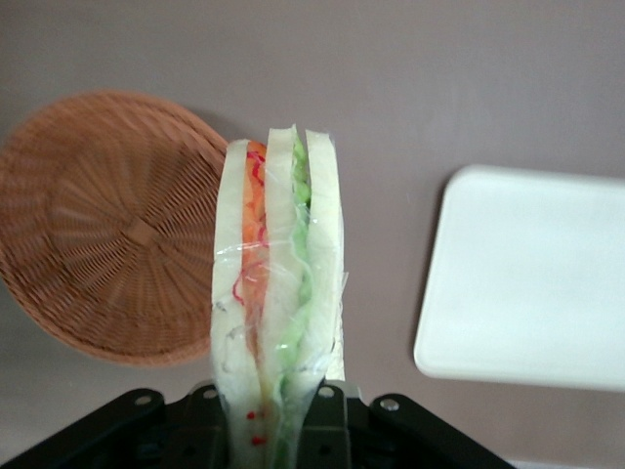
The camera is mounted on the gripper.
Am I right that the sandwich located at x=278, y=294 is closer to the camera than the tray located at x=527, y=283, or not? Yes
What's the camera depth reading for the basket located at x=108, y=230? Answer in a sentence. The basket located at x=108, y=230 has a depth from the camera of 42.4 centimeters.
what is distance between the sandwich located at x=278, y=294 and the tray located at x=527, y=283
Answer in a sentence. The distance from the sandwich located at x=278, y=294 to the tray located at x=527, y=283 is 44.3 centimeters.
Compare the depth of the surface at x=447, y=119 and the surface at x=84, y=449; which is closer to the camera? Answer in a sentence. Between the surface at x=447, y=119 and the surface at x=84, y=449, the one more in the foreground is the surface at x=84, y=449.
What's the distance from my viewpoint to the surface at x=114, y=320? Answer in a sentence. In this image, the depth of the surface at x=114, y=320 is roughly 44.8 centimeters.
